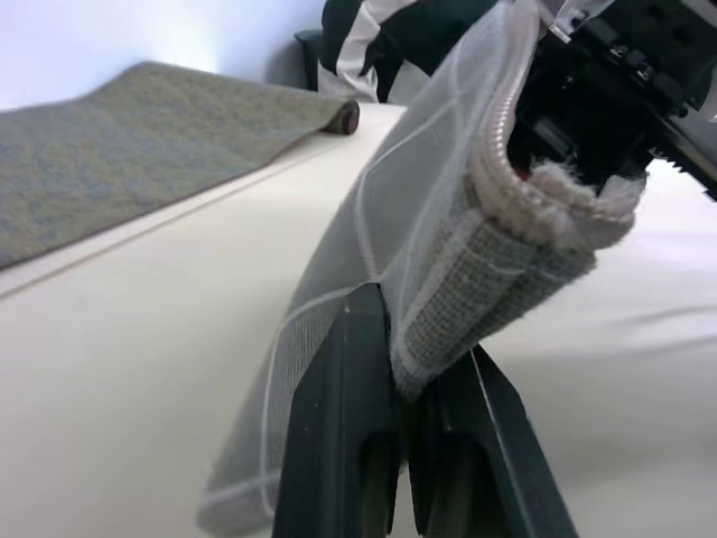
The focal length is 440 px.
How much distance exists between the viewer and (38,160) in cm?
35.2

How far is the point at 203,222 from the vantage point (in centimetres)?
29.4

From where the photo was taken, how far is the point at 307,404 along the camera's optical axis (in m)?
0.06

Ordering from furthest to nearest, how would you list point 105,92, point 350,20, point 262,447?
point 350,20, point 105,92, point 262,447

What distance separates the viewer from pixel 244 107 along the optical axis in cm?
46.1

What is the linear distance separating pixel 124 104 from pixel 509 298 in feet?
1.76

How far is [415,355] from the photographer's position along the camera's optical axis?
6.2 centimetres

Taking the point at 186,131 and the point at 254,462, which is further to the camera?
the point at 186,131

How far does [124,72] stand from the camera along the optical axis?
536 mm

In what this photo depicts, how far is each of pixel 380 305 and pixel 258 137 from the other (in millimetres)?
385

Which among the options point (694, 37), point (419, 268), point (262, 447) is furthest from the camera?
point (694, 37)

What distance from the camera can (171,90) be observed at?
0.50 meters

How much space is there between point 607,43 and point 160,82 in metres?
0.51

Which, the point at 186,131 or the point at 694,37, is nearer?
the point at 694,37

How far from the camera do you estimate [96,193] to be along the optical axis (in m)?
0.32

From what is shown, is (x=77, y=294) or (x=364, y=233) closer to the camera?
(x=364, y=233)

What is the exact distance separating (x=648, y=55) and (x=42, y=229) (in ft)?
1.03

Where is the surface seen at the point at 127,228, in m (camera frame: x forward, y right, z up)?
(0.281, -0.146, 0.028)

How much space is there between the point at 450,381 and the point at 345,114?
1.426 feet

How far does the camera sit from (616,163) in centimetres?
14.2

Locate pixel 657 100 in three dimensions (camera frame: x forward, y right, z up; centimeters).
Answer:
(13.3, 9.1, 5.2)

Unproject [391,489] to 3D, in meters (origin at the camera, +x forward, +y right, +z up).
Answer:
(0.060, 0.005, -0.030)

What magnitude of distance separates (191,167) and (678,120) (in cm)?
33.4
